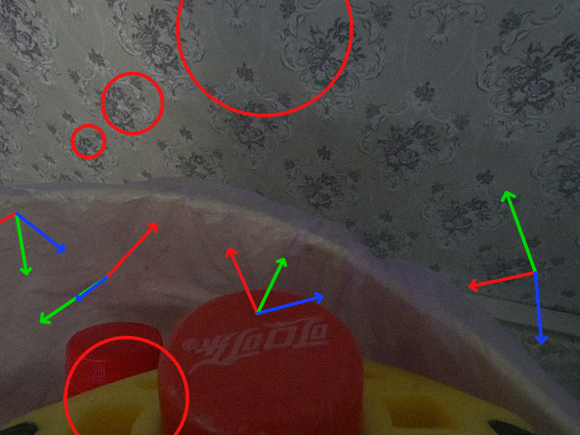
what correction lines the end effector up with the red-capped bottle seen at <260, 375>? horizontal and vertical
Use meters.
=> 0.001 m left, 0.027 m up
